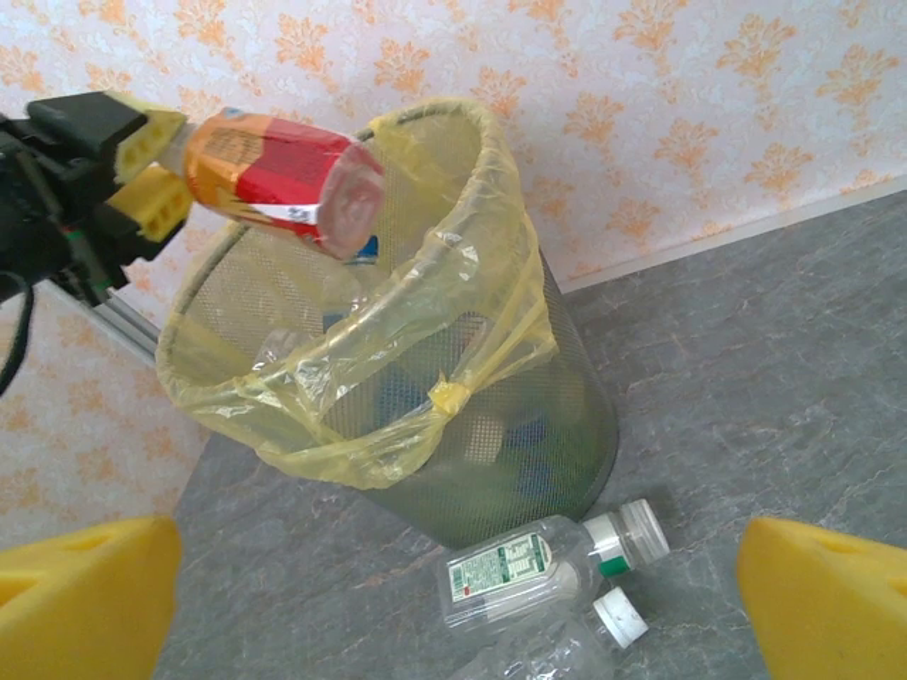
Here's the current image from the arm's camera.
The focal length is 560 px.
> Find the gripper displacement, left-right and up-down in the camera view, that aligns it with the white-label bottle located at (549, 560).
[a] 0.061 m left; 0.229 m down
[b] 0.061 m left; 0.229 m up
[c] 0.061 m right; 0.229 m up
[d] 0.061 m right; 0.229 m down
d
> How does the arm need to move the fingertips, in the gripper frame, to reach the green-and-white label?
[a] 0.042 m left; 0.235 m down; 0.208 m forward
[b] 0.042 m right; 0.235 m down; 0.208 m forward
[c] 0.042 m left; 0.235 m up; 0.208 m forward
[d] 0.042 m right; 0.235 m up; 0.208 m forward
b
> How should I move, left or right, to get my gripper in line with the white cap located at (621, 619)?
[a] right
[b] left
a
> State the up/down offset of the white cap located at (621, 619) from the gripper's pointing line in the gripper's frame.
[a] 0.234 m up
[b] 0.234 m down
b
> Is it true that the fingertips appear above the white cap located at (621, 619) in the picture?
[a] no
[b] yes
b
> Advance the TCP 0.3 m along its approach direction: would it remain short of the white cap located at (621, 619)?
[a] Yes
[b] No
b
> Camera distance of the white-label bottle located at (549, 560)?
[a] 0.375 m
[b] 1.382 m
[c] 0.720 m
a
